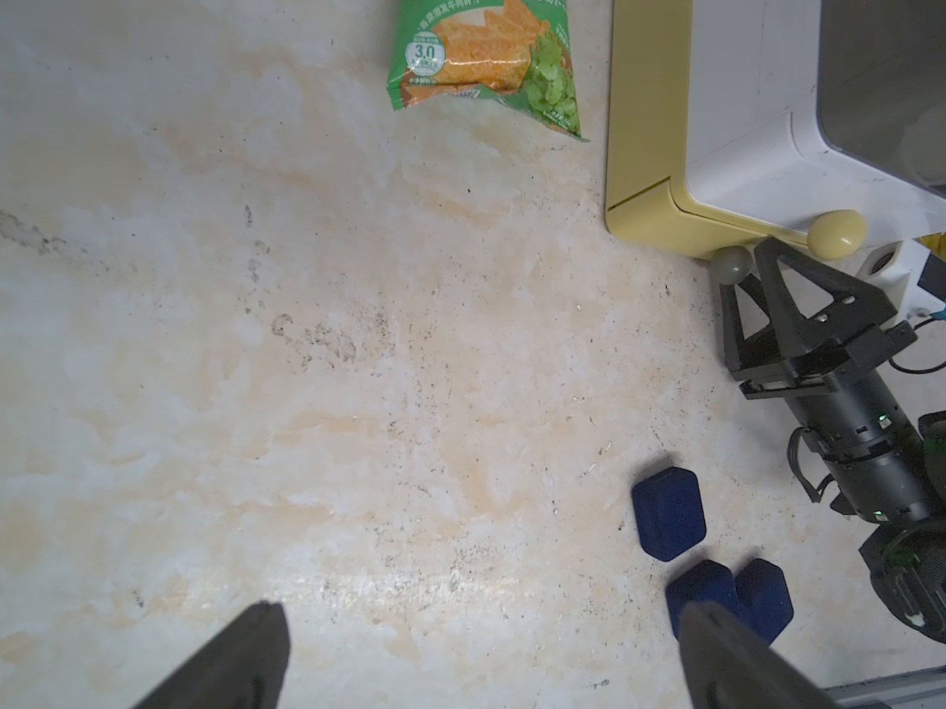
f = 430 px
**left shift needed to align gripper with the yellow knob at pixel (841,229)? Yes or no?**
no

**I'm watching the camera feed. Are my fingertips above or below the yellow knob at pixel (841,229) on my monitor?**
below

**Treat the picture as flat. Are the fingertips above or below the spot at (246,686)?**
above

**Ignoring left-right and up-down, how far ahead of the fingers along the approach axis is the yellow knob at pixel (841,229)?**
8.1 in

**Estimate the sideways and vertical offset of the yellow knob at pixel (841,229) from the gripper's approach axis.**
8.9 in to the right and 1.7 in up

